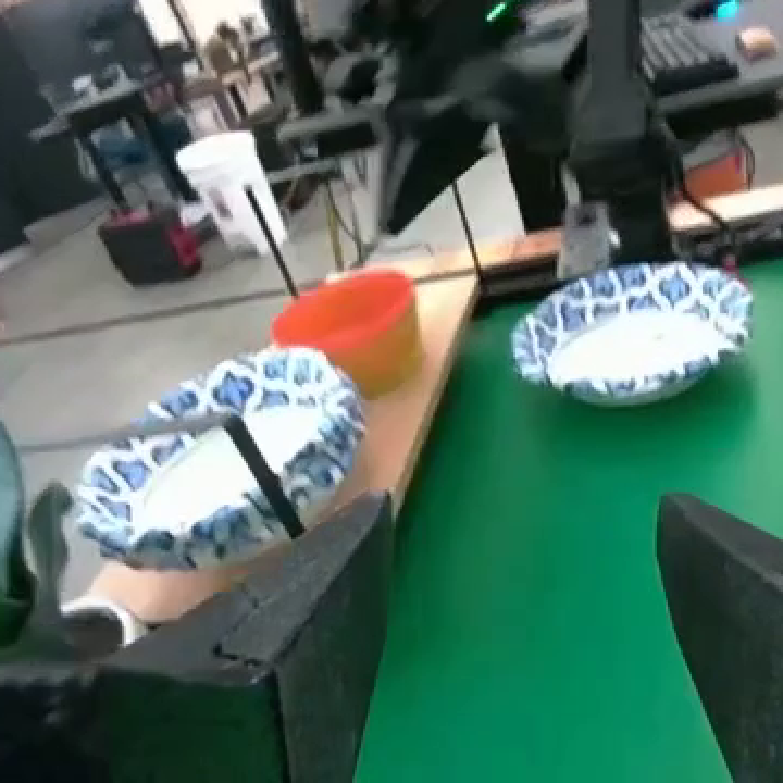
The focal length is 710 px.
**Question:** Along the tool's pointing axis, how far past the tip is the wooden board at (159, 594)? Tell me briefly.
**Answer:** Around 0.255 meters forward.

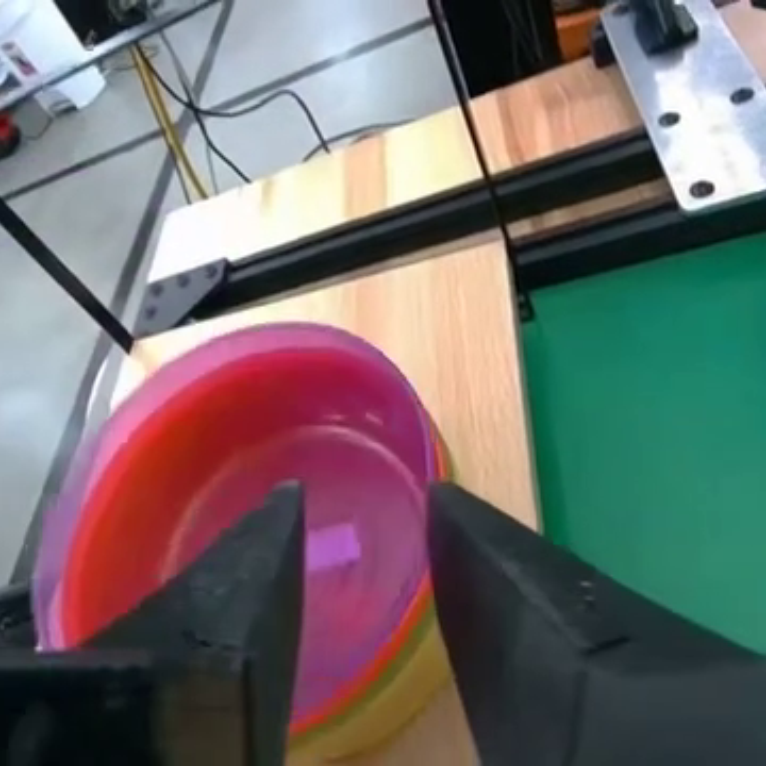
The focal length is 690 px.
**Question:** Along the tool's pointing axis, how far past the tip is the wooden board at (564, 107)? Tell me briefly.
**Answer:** Around 0.323 meters forward.

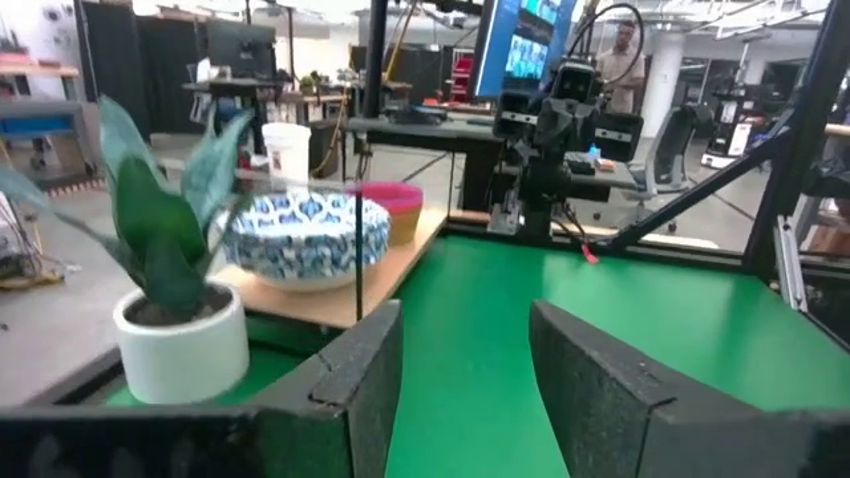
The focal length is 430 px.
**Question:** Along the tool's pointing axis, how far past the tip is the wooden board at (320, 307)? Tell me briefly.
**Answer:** Around 0.281 meters forward.

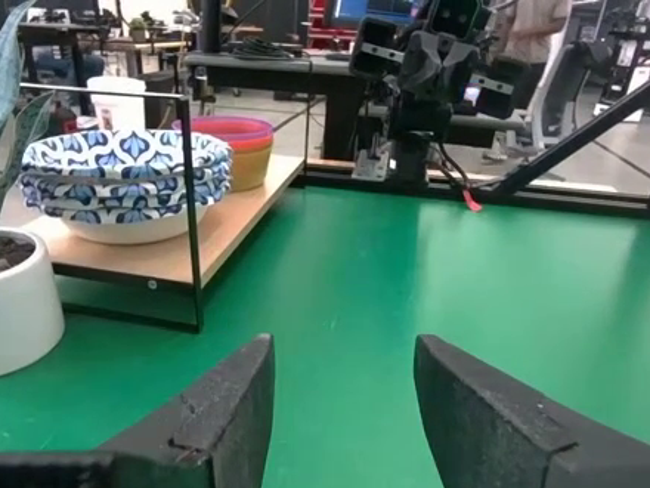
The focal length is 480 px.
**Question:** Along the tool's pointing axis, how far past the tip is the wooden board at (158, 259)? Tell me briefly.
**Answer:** Around 0.268 meters forward.

